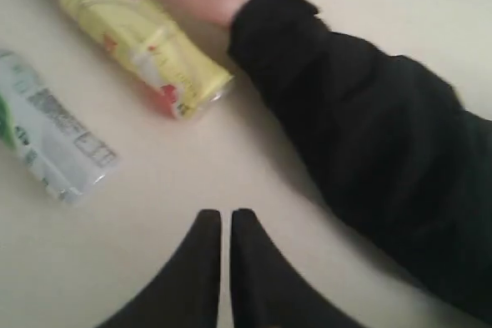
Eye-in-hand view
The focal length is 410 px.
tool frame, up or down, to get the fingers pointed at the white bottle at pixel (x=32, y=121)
Down.

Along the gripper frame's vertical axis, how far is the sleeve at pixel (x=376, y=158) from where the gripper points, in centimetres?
Down: 6.6 cm.

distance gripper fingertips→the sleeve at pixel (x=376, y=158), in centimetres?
24.0 cm.

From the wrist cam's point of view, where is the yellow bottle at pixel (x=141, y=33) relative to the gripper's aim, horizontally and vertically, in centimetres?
Left: 6.8 cm / up: 2.5 cm.

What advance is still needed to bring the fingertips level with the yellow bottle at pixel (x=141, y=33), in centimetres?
25.3 cm.

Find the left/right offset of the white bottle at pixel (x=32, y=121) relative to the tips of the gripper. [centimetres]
Left: 14.7 cm.

